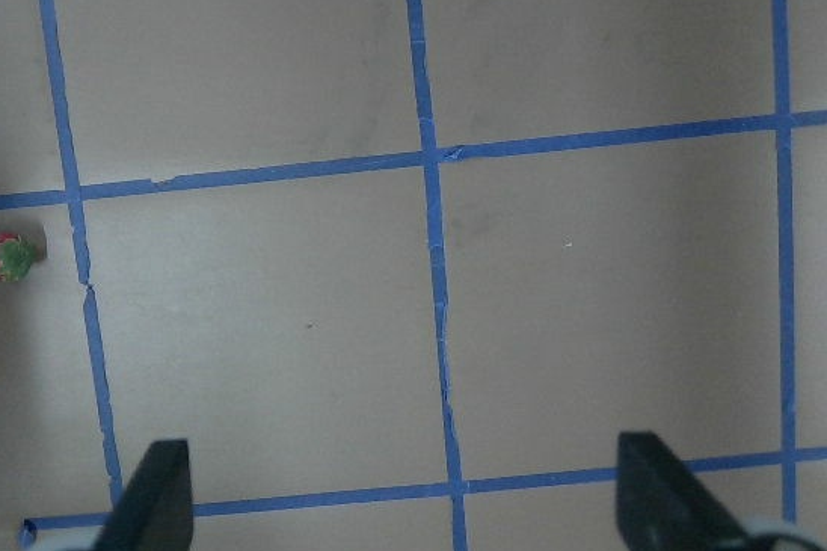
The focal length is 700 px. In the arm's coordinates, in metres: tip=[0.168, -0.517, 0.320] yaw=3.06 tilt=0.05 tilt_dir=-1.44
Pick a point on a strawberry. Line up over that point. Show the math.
Strawberry: pixel (9, 254)
Spot straight below the gripper: (373, 256)
Gap right in the picture ≈ -0.239 m
Gap up in the picture ≈ 0.010 m
Picture right, in the arm's axes = (cos(yaw), sin(yaw)) = (cos(3.06), sin(3.06)) = (-0.997, 0.082)
Picture up, in the arm's axes = (-sin(yaw), cos(yaw)) = (-0.082, -0.997)
Move = gap right × picture right + gap up × picture up = -0.239 × (-0.997, 0.082) + 0.010 × (-0.082, -0.997) = (0.237, -0.030) m
Target = tip + move = (0.168, -0.517) + (0.237, -0.030) = (0.405, -0.547) m
Length of the move = √(0.237² + (-0.030)²) = 0.239 m
Lined up already (within 0.02 m)? 0.239 ≥ 0.02, so no
